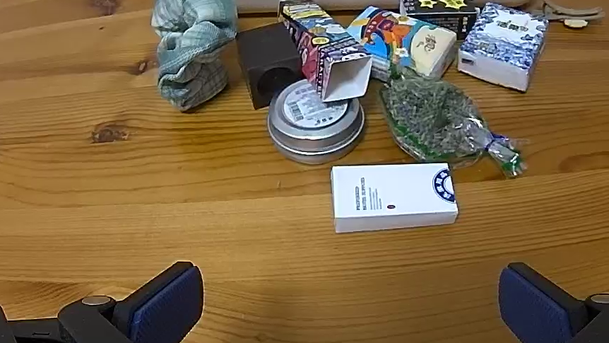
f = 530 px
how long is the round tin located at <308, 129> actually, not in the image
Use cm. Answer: About 5.0 centimeters.
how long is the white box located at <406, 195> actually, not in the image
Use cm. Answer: About 5.8 centimeters.
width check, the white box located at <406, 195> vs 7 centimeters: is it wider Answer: No.
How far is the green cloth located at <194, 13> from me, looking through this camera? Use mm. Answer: About 287 millimeters.
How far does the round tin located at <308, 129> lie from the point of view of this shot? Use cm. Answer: About 27.2 centimeters.
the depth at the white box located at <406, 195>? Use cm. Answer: About 25.0 centimeters.
